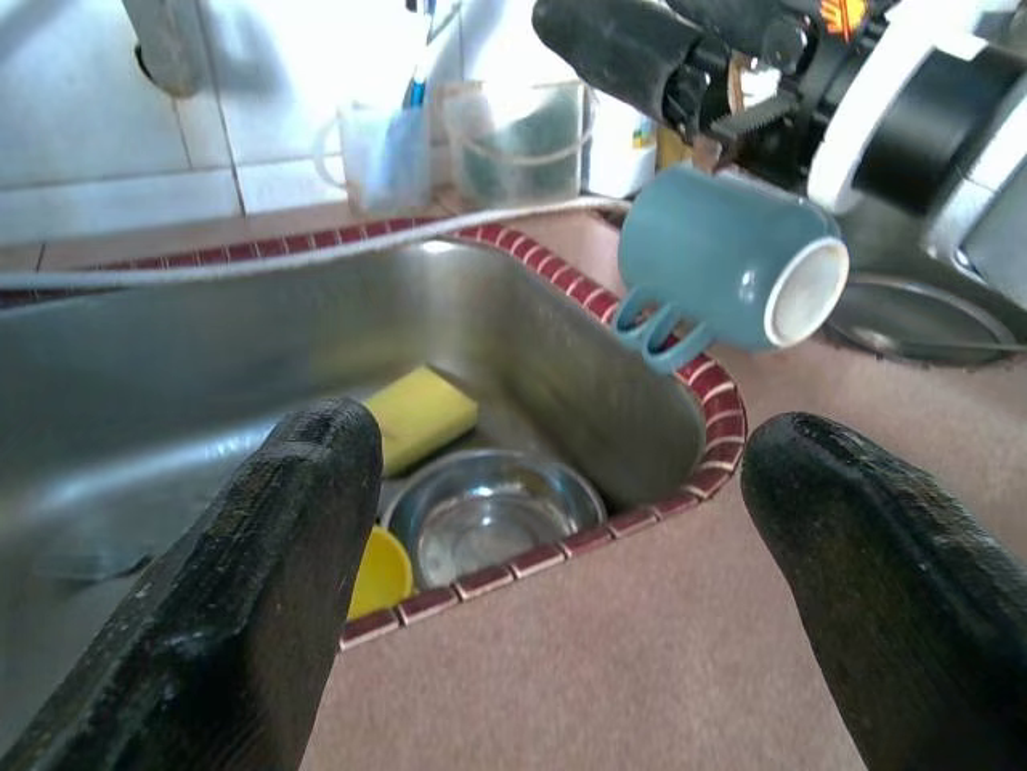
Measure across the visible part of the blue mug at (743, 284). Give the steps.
Physical span ≈ 11.2 cm
Edge pixels: (618, 254), (833, 307)
Span in pixels = √((833 - 618)² + (307 - 254)²) = 221 px
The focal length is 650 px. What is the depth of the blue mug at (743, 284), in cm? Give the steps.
Distance = focal length × physical span / span in pixels = 650 × 11.2 / 221 = 32.9 cm
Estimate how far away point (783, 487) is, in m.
0.093
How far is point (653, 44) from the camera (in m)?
0.196
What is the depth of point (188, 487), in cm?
46.5
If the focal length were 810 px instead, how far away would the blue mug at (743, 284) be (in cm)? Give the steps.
Distance = focal length × physical span / span in pixels = 810 × 11.2 / 221 = 41.0 cm
